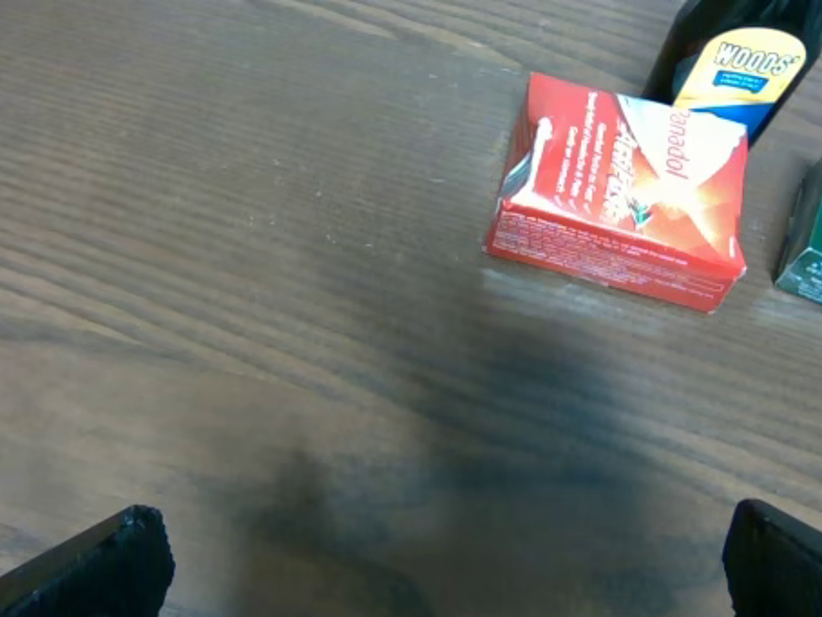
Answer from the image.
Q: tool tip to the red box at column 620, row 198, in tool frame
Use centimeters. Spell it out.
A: six centimetres right, two centimetres up and thirteen centimetres forward
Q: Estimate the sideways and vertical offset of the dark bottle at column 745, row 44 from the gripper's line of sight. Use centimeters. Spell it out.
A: eleven centimetres right and seven centimetres up
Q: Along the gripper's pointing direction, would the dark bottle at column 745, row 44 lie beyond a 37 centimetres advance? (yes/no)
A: no
